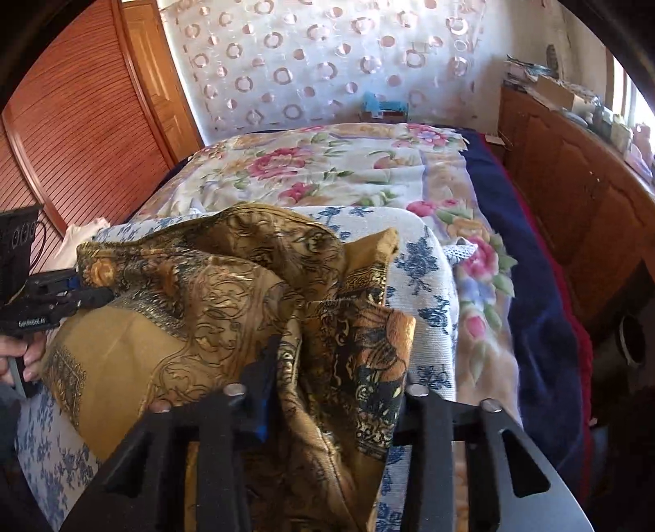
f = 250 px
The distance between the lens and the surface at column 332, row 64 is 1.266 m.
Of the pair the surface at column 322, row 155 and the surface at column 259, row 105, the one farther out is the surface at column 259, row 105.
The z-distance from the camera to the surface at column 221, row 411 is 0.069 m.
